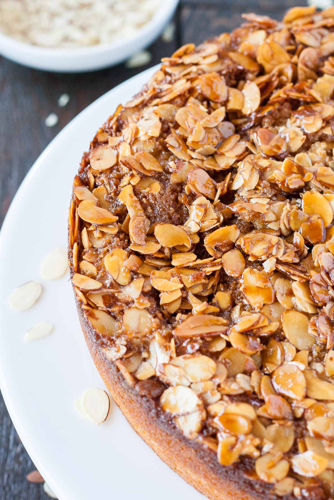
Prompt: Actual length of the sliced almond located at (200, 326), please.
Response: 22 mm

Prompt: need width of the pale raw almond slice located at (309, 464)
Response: 10 mm

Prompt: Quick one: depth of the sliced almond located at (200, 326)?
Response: 313 mm

